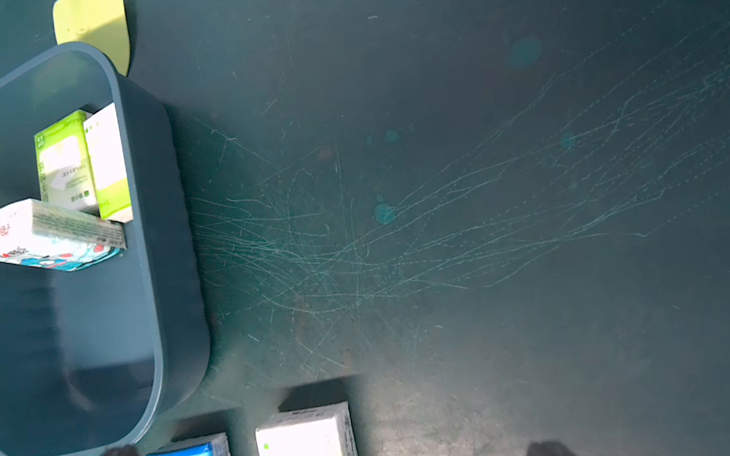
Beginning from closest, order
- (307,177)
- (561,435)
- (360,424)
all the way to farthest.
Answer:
(561,435), (360,424), (307,177)

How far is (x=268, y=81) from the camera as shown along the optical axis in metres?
0.29

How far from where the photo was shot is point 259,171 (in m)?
0.29

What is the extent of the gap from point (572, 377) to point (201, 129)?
0.28 m

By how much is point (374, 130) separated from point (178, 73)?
0.542 feet

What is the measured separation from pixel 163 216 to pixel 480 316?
0.20m

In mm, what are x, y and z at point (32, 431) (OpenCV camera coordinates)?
(-227, 129, 257)

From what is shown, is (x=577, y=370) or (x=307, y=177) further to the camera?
(x=307, y=177)

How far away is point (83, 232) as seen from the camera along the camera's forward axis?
0.894ft

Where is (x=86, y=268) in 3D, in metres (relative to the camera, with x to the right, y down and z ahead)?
(-0.226, 0.030, 0.314)

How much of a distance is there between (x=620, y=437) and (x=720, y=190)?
0.409 ft

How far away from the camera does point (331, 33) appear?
28.5 centimetres

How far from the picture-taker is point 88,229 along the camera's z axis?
0.911 feet

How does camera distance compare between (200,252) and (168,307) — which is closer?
(168,307)

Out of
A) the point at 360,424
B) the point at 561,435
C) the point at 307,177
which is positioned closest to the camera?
the point at 561,435

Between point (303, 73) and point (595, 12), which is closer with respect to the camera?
point (595, 12)

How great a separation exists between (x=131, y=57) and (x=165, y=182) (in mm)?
129

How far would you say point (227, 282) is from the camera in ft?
0.94

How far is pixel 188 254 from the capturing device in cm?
27.8

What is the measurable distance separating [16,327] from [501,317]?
34.2 centimetres

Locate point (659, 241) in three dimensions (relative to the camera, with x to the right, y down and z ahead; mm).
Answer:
(149, 7, 228)

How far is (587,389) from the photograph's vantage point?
9.00 inches

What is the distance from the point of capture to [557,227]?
240 mm
